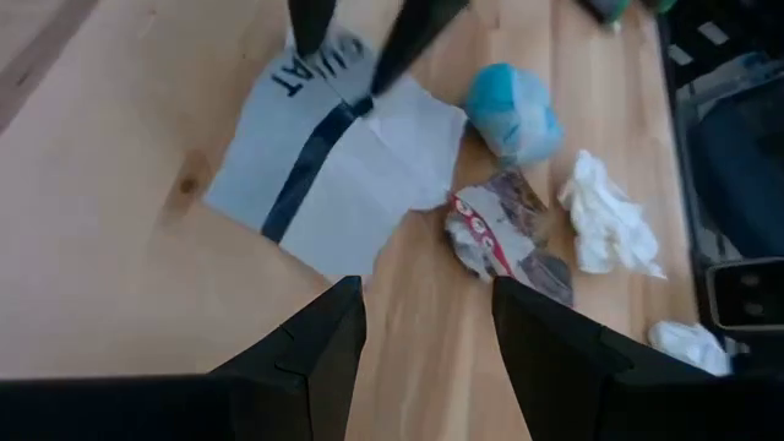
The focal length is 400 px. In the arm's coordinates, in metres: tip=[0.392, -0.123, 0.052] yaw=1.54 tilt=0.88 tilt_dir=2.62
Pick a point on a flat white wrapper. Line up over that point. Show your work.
Flat white wrapper: at (331, 172)
Where the gripper would land: (356, 319)
Gap right in the picture ≈ -0.020 m
Gap up in the picture ≈ 0.048 m
Picture right, in the arm's axes = (cos(yaw), sin(yaw)) = (cos(1.54), sin(1.54)) = (0.031, 1.000)
Picture up, in the arm's axes = (-sin(yaw), cos(yaw)) = (-1.000, 0.031)
Move = gap right * picture right + gap up * picture up = -0.020 * (0.031, 1.000) + 0.048 * (-1.000, 0.031) = (-0.049, -0.019) m
Goal = tip + move = (0.392, -0.123) + (-0.049, -0.019) = (0.343, -0.142) m
Length of the move = sqrt((-0.049)^2 + (-0.019)^2) = 0.053 m
Lined up to begin with (within 0.02 m)? 0.053 >= 0.02, so no
